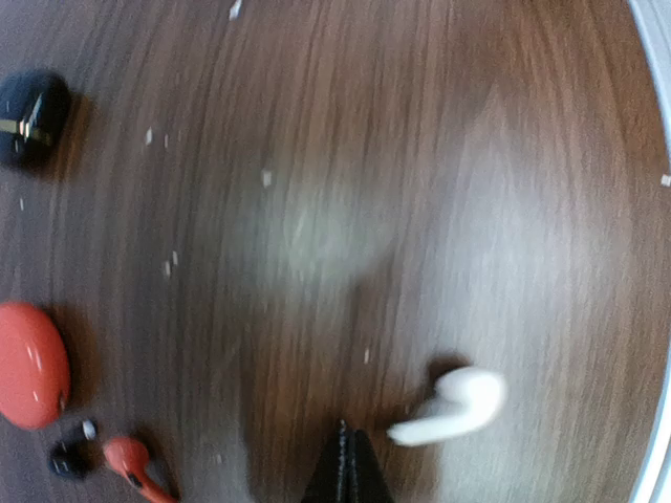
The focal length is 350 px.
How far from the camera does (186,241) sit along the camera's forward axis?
0.10 meters

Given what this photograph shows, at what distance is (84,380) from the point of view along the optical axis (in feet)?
0.33

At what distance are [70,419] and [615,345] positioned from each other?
20.5cm

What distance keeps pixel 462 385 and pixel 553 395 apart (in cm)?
3.5

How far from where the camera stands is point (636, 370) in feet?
0.31

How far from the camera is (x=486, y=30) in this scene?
10.4 cm

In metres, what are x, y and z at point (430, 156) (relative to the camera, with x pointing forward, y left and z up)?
(0.102, -0.026, 0.032)

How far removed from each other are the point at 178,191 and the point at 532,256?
114mm

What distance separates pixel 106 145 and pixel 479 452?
0.17m

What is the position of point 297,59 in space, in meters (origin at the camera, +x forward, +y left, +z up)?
(0.106, 0.016, 0.069)

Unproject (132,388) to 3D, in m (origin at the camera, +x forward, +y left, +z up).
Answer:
(0.101, 0.073, -0.043)

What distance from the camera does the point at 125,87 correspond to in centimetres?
10.9

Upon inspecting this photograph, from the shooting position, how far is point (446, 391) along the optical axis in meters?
0.10

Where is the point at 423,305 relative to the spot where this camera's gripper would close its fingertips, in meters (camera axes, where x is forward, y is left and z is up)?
(0.006, -0.021, 0.041)

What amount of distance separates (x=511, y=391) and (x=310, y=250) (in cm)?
7.5

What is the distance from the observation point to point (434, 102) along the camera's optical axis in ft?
0.34

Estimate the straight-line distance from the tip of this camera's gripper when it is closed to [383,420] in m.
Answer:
0.01

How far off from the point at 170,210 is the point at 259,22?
0.08 metres

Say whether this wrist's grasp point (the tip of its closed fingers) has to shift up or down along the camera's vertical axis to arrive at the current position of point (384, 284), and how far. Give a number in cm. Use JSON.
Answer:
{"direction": "up", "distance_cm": 4.7}

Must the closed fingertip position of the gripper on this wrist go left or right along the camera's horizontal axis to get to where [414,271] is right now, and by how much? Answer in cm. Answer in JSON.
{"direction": "right", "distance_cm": 1.9}

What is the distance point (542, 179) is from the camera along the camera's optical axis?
3.93 inches

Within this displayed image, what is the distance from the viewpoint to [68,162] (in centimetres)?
10.8
